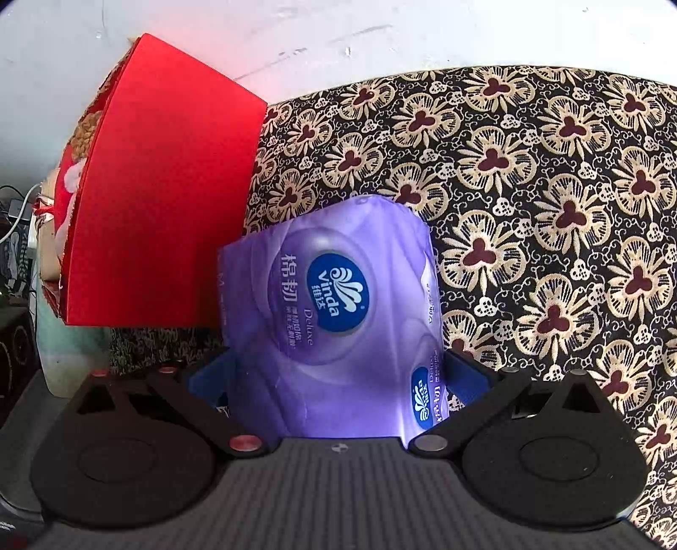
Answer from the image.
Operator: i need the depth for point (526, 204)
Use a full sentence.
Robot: Point (526, 204) lies at roughly 10.7 cm from the camera.
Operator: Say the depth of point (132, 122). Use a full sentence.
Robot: Point (132, 122) appears at a camera distance of 12.9 cm.
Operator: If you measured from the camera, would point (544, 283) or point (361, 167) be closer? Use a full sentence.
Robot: Of point (544, 283) and point (361, 167), the shallower in depth is point (544, 283).
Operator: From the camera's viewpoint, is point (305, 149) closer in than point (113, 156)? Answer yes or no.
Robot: no
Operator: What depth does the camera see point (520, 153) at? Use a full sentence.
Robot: From the viewpoint of this photo, point (520, 153) is 10.9 cm away.
